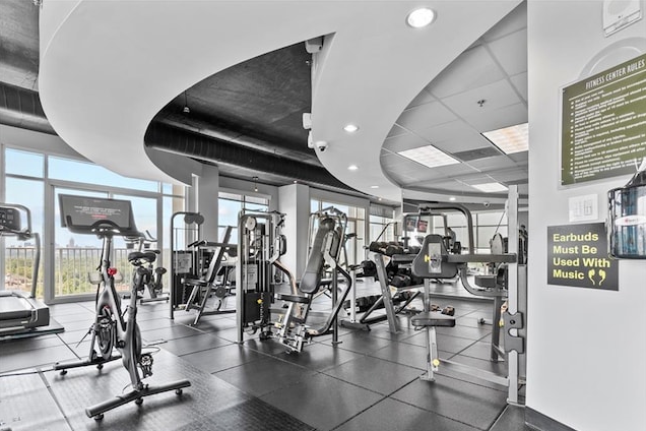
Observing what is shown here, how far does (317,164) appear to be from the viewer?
9.19 m

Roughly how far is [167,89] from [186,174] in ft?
16.7

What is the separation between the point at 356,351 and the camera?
402cm

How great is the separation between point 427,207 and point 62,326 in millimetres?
5461

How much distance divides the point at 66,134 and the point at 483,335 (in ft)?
22.5

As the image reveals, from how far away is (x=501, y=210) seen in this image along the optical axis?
15313 mm

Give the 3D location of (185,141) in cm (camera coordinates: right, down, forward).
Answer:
(-244, -131, 610)

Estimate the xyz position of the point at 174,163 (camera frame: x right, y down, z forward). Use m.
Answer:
(-3.45, -1.21, 7.97)

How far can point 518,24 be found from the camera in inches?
116

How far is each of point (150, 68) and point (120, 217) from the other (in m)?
1.47

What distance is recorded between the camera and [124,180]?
27.4ft

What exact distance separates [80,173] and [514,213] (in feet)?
28.1

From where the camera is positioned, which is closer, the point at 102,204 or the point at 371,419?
the point at 371,419

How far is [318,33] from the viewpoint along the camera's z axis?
2.84 m

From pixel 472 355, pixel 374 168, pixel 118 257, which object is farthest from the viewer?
pixel 118 257

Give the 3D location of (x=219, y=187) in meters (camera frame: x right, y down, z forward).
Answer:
(-3.13, -0.85, 10.44)

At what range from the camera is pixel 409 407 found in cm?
260

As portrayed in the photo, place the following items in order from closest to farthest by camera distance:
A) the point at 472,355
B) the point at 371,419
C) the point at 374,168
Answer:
the point at 371,419
the point at 472,355
the point at 374,168

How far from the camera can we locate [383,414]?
2.49m

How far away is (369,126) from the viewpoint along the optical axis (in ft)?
15.8

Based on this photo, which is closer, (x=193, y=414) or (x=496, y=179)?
(x=193, y=414)

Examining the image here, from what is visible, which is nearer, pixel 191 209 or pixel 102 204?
pixel 102 204

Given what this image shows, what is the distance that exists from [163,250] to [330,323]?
21.3ft
